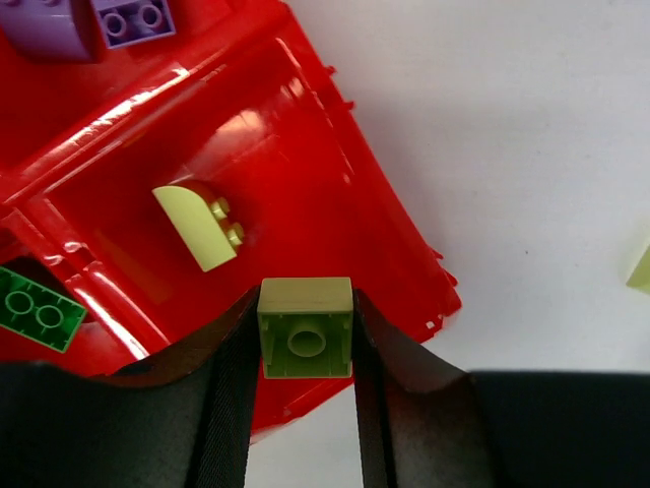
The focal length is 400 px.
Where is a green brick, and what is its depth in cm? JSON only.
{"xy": [35, 312], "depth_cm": 21.1}
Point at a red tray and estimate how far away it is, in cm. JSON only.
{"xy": [84, 210], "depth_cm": 15.5}
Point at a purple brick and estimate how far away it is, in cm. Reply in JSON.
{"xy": [129, 22], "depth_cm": 17.8}
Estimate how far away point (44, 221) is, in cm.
14.4
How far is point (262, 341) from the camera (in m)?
0.13
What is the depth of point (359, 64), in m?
0.21
